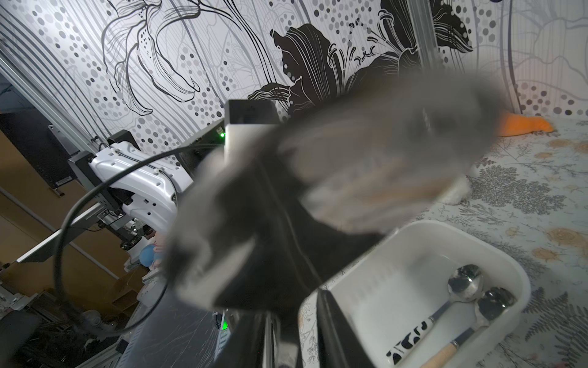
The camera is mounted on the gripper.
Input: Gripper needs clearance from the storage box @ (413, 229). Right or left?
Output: left
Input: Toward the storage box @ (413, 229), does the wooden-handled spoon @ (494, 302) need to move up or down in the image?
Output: up
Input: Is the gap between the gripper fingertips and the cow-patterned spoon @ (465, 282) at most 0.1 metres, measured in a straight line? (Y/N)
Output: N
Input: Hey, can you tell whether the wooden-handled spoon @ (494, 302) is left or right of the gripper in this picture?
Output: right
